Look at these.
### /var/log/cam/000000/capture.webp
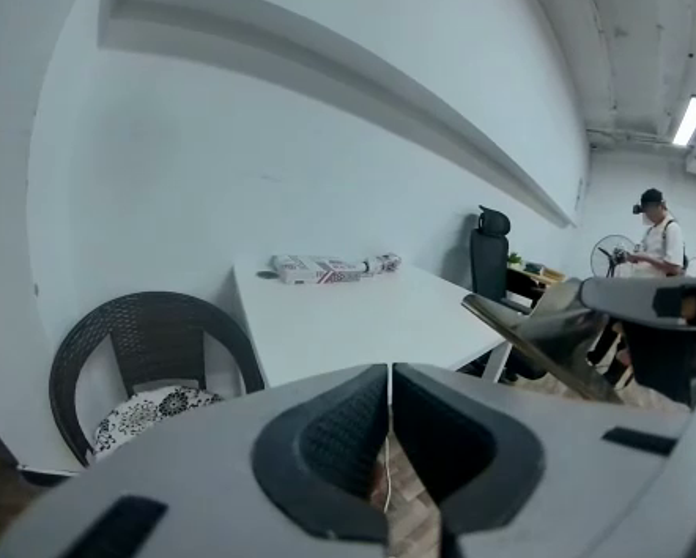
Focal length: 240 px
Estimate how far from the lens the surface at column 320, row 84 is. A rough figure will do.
The surface at column 320, row 84 appears at a camera distance of 655 mm.
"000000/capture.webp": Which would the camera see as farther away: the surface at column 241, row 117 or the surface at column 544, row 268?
Between the surface at column 241, row 117 and the surface at column 544, row 268, the greater distance from the camera belongs to the surface at column 544, row 268.
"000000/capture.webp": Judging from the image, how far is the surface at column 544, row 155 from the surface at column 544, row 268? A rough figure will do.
Straight-line distance, the surface at column 544, row 155 to the surface at column 544, row 268: 1064 mm.
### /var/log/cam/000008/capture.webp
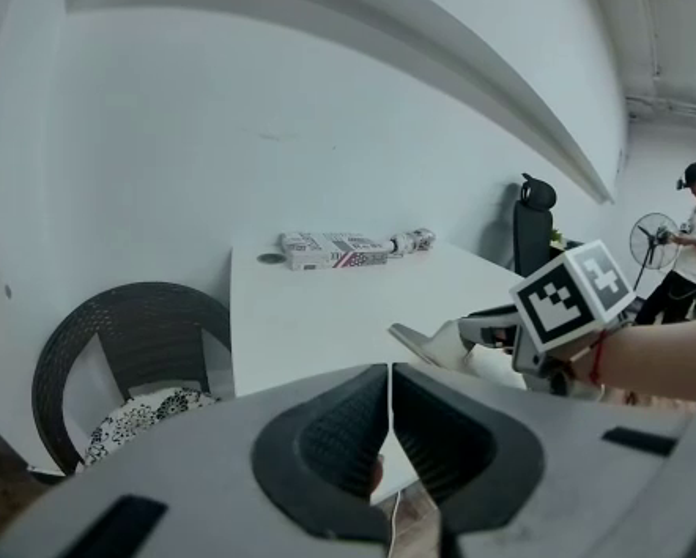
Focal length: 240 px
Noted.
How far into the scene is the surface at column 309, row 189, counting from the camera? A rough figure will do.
The z-distance from the camera to the surface at column 309, row 189 is 631 mm.
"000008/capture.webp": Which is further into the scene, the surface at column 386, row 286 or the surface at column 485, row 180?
For the surface at column 386, row 286 versus the surface at column 485, row 180, the deeper object is the surface at column 485, row 180.
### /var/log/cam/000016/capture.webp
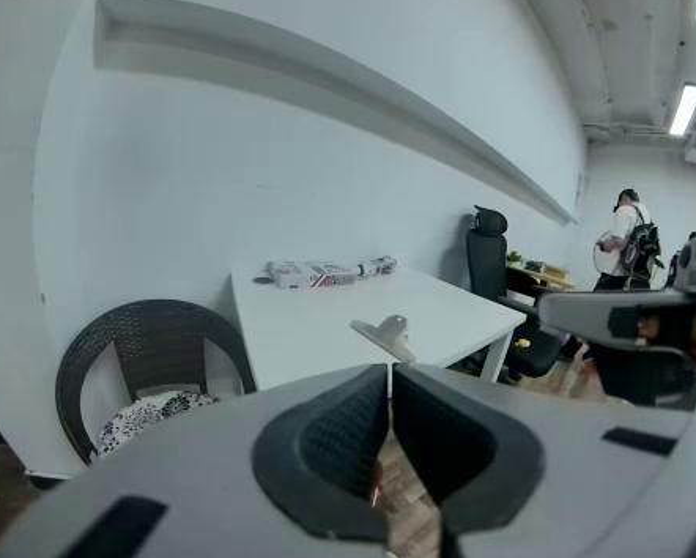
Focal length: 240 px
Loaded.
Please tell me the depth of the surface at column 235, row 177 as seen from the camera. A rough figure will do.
From the lens, the surface at column 235, row 177 is about 688 mm away.
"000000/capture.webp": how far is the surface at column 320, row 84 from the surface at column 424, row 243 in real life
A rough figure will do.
The distance separating the surface at column 424, row 243 and the surface at column 320, row 84 is roughly 877 mm.
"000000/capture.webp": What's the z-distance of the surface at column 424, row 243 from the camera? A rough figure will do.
The range from the camera to the surface at column 424, row 243 is 1183 mm.
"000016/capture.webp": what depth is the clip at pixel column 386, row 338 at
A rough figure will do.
The clip at pixel column 386, row 338 sits 511 mm from the camera.
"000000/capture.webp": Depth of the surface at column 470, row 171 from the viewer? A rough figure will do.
From where the picture was taken, the surface at column 470, row 171 is about 1197 mm away.
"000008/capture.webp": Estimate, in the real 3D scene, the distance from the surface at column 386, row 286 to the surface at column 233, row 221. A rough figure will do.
A string stretched from the surface at column 386, row 286 to the surface at column 233, row 221 would measure 419 mm.
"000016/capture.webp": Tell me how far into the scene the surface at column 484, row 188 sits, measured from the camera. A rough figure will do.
Measured from the camera, the surface at column 484, row 188 is 1379 mm away.
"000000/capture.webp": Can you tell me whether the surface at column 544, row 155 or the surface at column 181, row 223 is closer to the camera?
Out of the surface at column 544, row 155 and the surface at column 181, row 223, closest to the camera is the surface at column 181, row 223.
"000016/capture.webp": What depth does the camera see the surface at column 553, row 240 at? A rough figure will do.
The range from the camera to the surface at column 553, row 240 is 2647 mm.
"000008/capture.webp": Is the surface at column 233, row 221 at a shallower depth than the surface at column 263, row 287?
no
